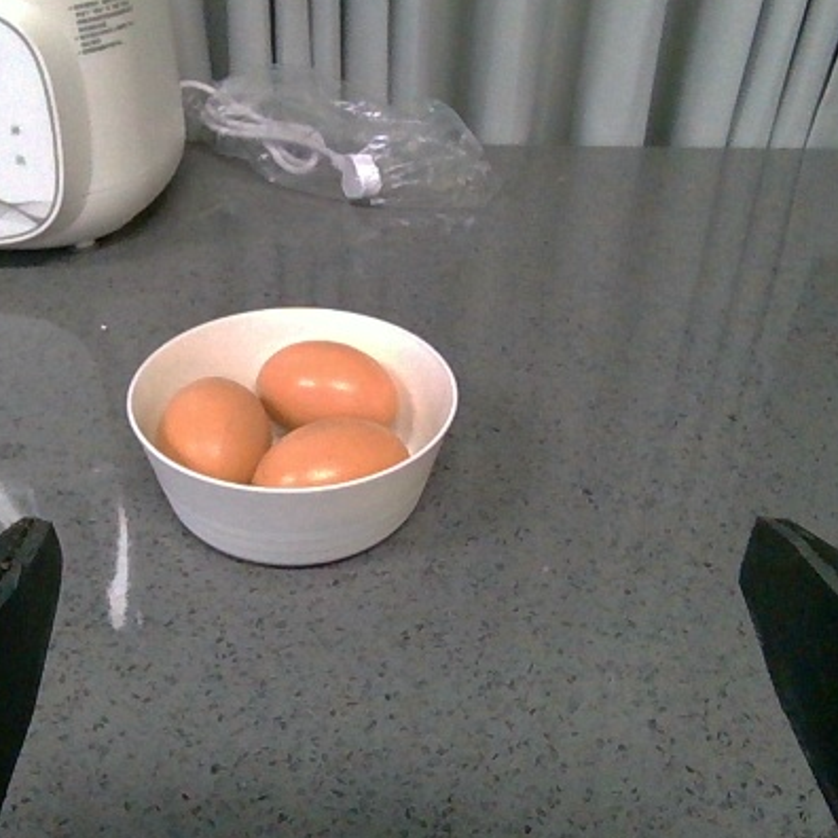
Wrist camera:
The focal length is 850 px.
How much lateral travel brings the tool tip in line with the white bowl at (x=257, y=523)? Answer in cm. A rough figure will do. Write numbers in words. Left by three centimetres
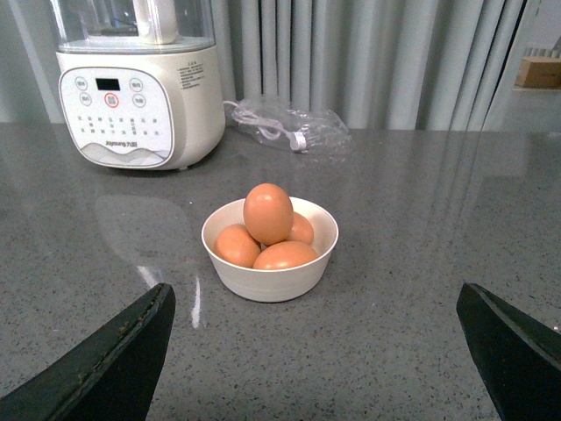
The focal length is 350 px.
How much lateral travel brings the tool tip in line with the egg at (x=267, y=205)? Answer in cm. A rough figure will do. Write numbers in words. Left by two centimetres
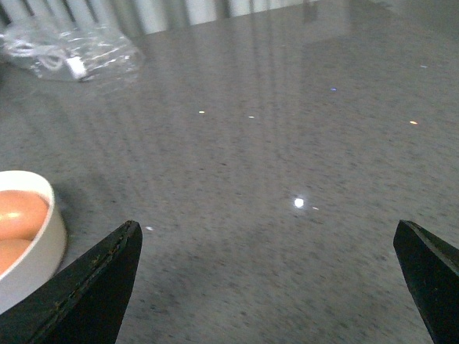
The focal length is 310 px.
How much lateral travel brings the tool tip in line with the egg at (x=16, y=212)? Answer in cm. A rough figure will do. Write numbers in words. Left by seventeen centimetres
